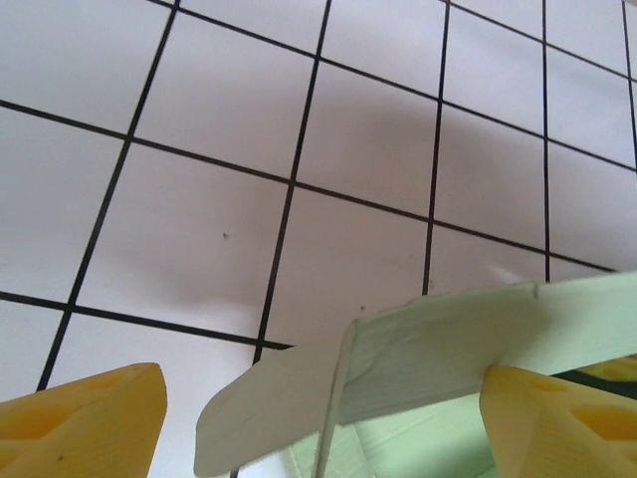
The distance from the camera to point column 165, row 219 is 8.8 inches.
Seen from the camera, point column 487, row 372 lies at a depth of 3.6 inches.
In this photo, of point column 70, row 161 and point column 330, row 178, the one closer to the camera is point column 70, row 161.
